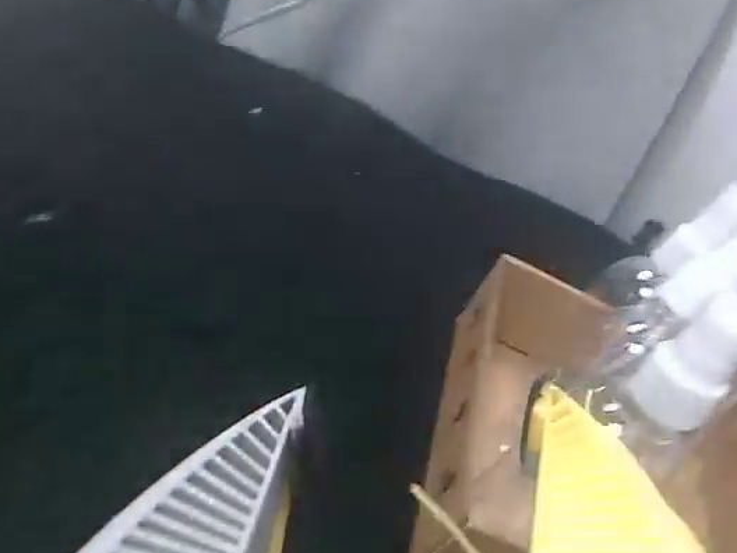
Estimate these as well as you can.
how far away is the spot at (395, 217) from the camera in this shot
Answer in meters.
It's roughly 0.394 m from the lens.
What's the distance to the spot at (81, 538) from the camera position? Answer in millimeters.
210 mm or so.
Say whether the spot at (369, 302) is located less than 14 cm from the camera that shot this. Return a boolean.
false
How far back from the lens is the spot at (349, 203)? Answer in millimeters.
The camera is 388 mm from the spot at (349, 203).
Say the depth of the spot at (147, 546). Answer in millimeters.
82 mm or so.
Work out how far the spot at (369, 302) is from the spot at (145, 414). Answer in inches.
Around 5.1 in.
